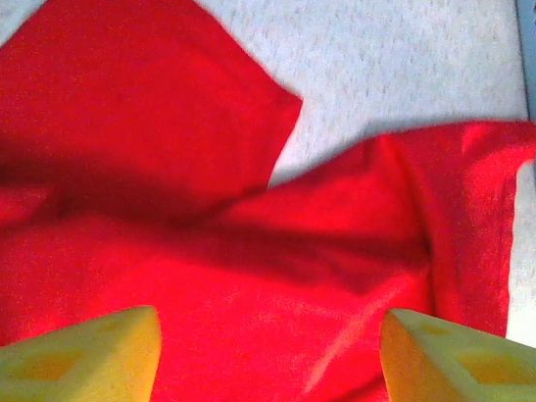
- the cloth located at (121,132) distance along gripper axis: 167 mm
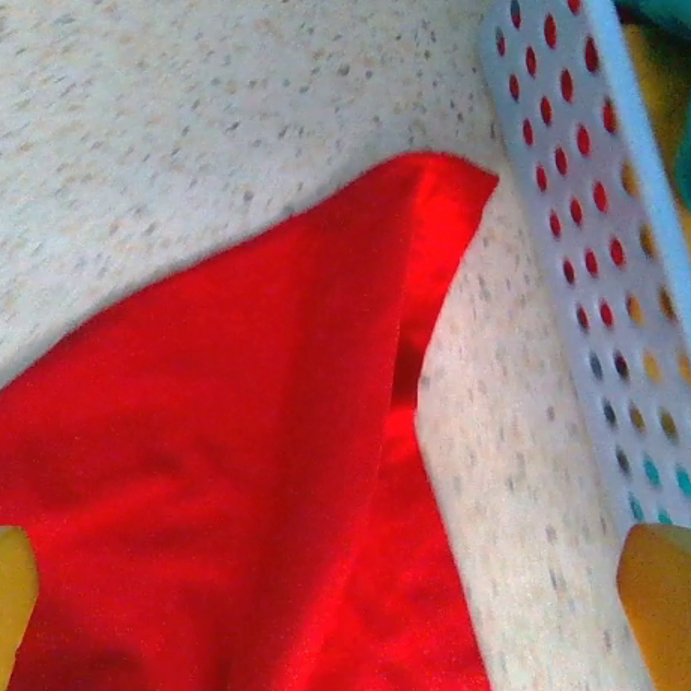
- the basket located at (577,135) distance along gripper axis: 86 mm
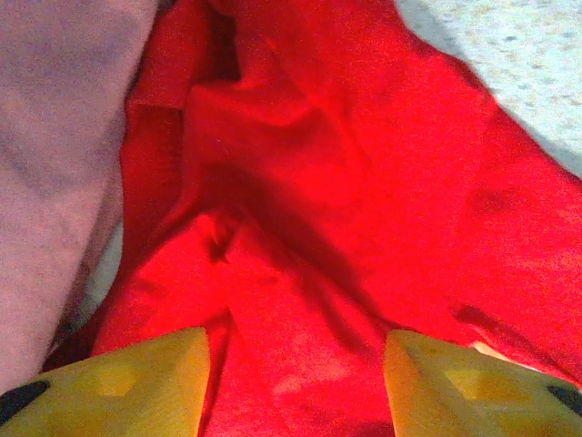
- the cloth located at (332,190) distance along gripper axis: 79 mm
